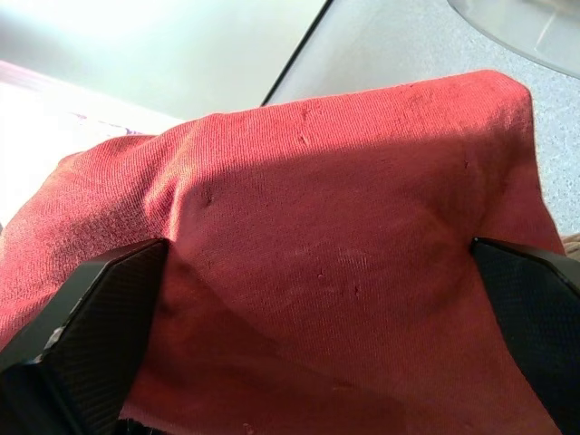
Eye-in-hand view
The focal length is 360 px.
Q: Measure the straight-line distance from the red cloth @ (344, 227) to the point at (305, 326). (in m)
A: ~0.028m
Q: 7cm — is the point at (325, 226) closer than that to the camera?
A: nope
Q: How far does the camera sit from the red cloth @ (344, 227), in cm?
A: ~9.6cm
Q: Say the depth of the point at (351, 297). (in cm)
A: ~9.3cm
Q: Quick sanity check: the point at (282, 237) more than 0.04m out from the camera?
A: yep
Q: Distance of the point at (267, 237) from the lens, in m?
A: ~0.097m
